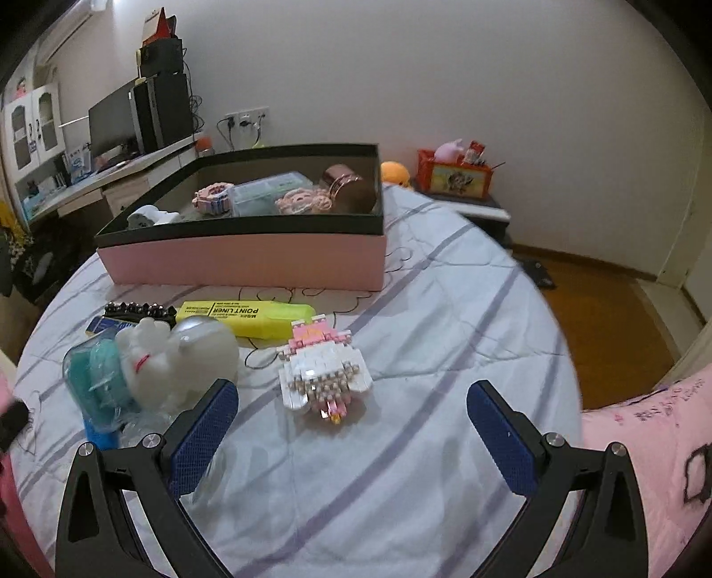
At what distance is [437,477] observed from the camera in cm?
10.2

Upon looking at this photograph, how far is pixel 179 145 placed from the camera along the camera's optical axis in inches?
35.71

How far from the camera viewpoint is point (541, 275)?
1315 mm

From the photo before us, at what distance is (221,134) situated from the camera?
1.10 m

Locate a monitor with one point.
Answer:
(116, 125)

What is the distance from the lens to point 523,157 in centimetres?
108.9

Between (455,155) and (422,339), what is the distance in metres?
1.17

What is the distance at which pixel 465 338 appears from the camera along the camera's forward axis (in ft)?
0.53

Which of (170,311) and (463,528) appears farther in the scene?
(170,311)

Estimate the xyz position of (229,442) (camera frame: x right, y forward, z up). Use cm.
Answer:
(-6.0, 11.5, -6.9)

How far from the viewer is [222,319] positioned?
160mm

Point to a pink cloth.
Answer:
(645,445)

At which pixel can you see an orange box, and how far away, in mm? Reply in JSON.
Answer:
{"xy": [454, 178], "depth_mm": 1044}

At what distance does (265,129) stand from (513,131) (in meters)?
1.25

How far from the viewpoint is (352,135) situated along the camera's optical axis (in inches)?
44.63

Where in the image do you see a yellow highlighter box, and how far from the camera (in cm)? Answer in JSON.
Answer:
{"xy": [243, 317], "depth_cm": 16.1}

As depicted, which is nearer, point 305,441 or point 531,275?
point 305,441

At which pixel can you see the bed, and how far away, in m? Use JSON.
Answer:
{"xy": [423, 311], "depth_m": 0.177}

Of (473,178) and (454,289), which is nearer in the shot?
(454,289)

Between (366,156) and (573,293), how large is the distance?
1.62 m

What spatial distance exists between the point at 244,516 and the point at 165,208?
348mm

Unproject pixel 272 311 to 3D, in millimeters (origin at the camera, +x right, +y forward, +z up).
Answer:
(-47, 162, -4)

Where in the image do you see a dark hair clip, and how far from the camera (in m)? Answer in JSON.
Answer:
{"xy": [138, 309], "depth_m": 0.171}
